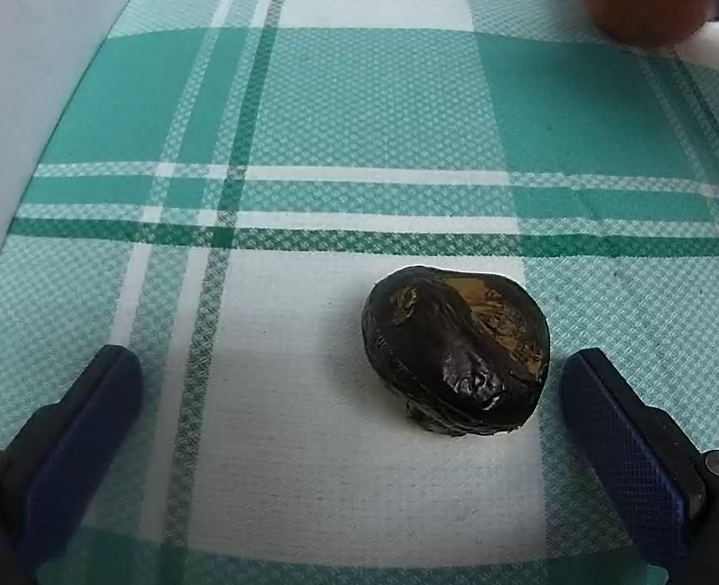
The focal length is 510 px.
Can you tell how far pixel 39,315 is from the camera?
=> ~120mm
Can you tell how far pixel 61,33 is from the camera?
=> ~145mm
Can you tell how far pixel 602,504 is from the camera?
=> ~100mm
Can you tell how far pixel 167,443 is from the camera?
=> ~107mm
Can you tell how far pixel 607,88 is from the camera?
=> ~162mm
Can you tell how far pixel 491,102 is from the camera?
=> ~156mm
